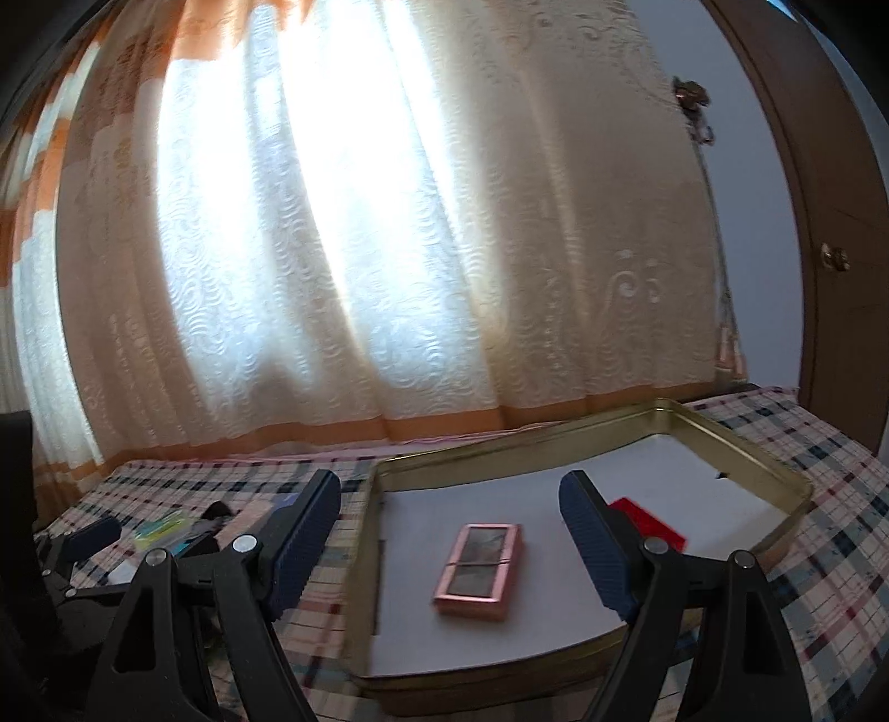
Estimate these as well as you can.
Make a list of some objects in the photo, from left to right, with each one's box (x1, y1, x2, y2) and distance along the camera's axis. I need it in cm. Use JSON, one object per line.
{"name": "black plastic object", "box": [201, 500, 234, 520], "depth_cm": 25.1}
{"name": "pink rectangular box", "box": [433, 524, 522, 621], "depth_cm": 17.6}
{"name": "red object", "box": [609, 497, 687, 553], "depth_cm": 17.5}

